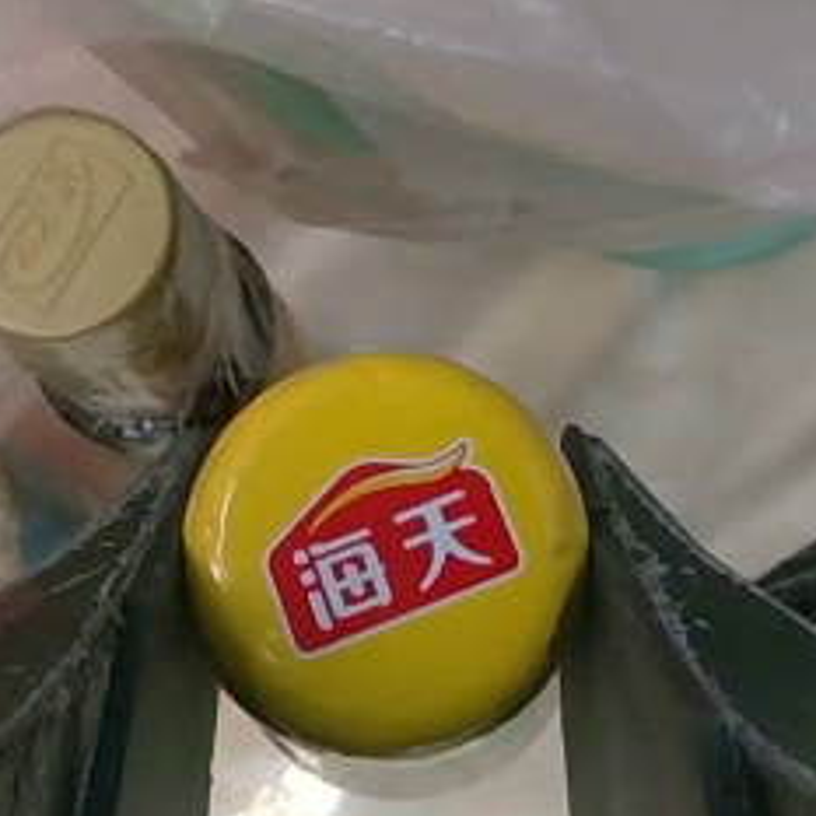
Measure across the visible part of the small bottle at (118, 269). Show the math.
True size: about 2.7 cm
Edge pixels: (18, 356), (193, 205)
Apparent size = sqrt((193 - 18)^2 + (356 - 205)^2) = 231 px
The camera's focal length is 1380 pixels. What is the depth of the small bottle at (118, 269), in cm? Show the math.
Depth = focal length * true size / apparent size = 1380 * 2.7 / 231 = 16.1 cm
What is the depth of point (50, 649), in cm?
8.8
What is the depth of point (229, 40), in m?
0.110
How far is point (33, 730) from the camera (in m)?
0.074
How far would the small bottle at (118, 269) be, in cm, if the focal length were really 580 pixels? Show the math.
Depth = focal length * true size / apparent size = 580 * 2.7 / 231 = 6.8 cm
